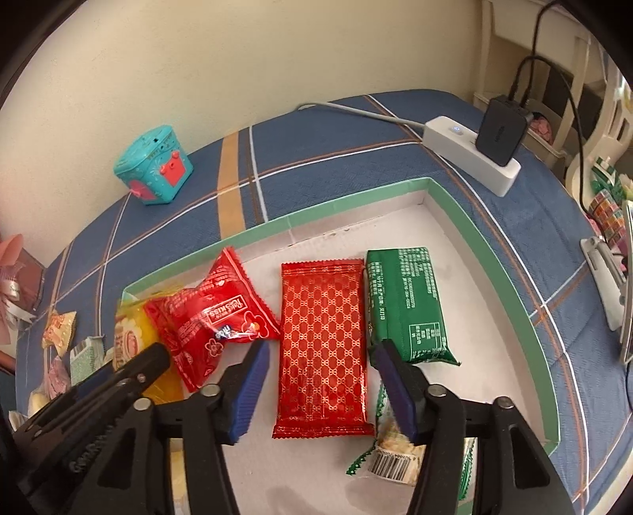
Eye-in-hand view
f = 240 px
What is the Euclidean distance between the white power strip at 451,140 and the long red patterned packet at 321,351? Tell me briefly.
0.242 meters

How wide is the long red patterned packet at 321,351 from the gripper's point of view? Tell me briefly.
Close to 0.053 meters.

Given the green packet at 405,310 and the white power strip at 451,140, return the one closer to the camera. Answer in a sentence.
The green packet is nearer the lens.

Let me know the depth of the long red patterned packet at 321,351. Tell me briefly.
Approximately 0.143 meters.

